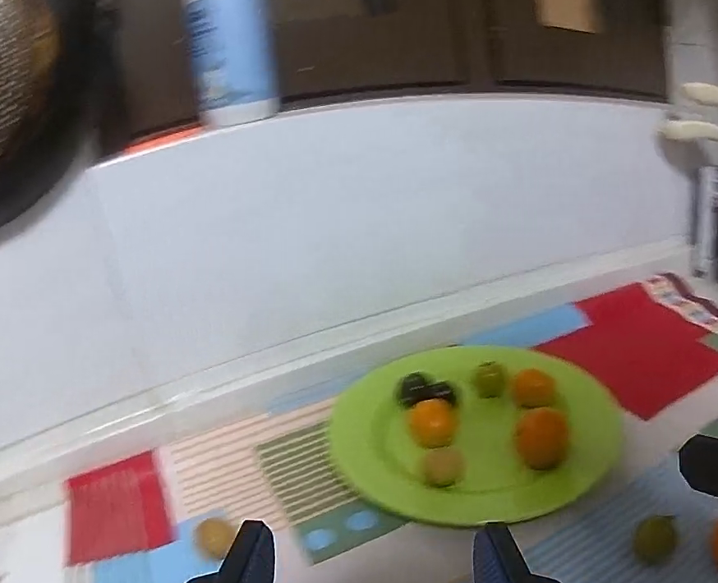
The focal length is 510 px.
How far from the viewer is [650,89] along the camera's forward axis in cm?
62.0

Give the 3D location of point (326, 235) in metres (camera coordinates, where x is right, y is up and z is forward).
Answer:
(-0.027, 0.047, 0.417)

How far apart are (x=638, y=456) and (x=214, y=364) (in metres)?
0.34

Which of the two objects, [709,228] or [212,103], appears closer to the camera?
[212,103]

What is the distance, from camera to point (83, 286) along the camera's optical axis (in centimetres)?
34.2

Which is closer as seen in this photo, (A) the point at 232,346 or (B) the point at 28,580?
(B) the point at 28,580

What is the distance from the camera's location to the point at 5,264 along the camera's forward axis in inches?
12.19

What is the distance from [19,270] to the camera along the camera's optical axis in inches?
12.42

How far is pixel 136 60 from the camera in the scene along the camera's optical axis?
37.2 cm

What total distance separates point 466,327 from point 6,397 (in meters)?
0.42

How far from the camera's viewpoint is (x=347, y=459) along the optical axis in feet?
1.08

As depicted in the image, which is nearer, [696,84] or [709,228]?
[696,84]

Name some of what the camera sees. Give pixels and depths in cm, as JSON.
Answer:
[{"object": "yellowish fruit", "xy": [214, 536], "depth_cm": 27.7}]

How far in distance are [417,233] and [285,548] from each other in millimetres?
288

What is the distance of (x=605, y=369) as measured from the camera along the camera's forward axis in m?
0.42

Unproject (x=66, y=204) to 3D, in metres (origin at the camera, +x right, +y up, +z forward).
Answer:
(-0.210, 0.074, 0.321)

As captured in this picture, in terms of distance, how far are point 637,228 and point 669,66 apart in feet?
1.01

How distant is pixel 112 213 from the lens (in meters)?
0.34
